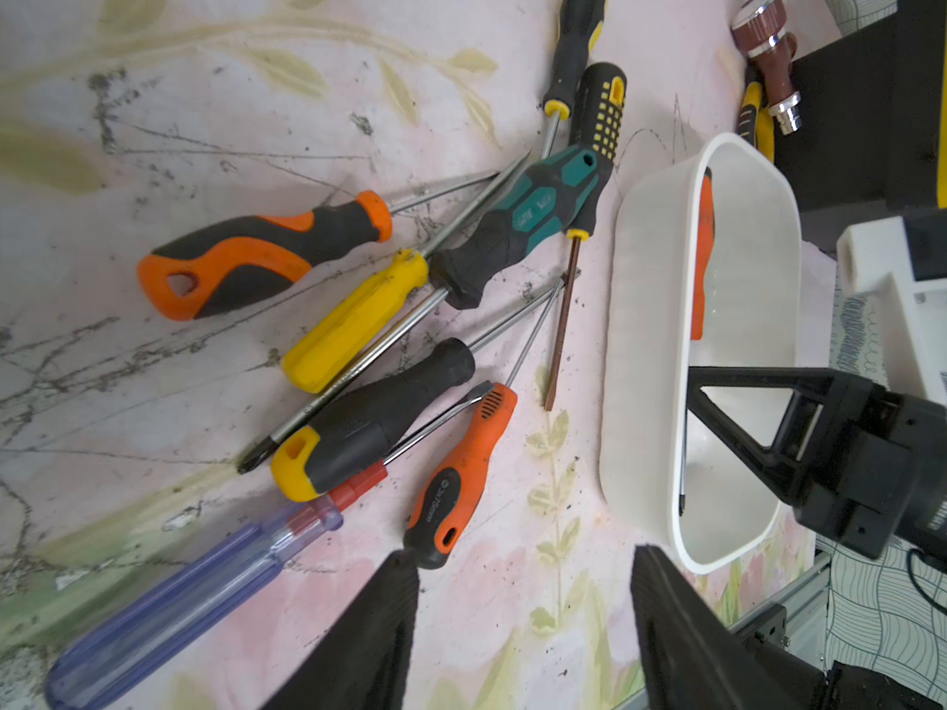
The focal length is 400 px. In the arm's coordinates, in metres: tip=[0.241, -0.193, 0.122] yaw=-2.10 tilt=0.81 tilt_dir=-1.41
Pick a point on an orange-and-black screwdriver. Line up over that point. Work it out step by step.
Orange-and-black screwdriver: pixel (444, 509)
Spot straight below the gripper: (386, 477)
Offset right in the image ≈ 0.023 m
Offset up in the image ≈ -0.016 m
Image right, in the arm's axes = (cos(yaw), sin(yaw)) = (cos(-2.10), sin(-2.10)) = (-0.505, -0.863)
Image up, in the arm's axes = (-sin(yaw), cos(yaw)) = (0.863, -0.505)
Move = offset right * image right + offset up * image up = 0.023 * (-0.505, -0.863) + (-0.016) * (0.863, -0.505) = (-0.025, -0.012) m
Target = tip + move = (0.241, -0.193) + (-0.025, -0.012) = (0.216, -0.205) m
Length of the move = sqrt((-0.025)^2 + (-0.012)^2) = 0.028 m
Lined up before the move (within 0.02 m)? 0.028 >= 0.02, so no
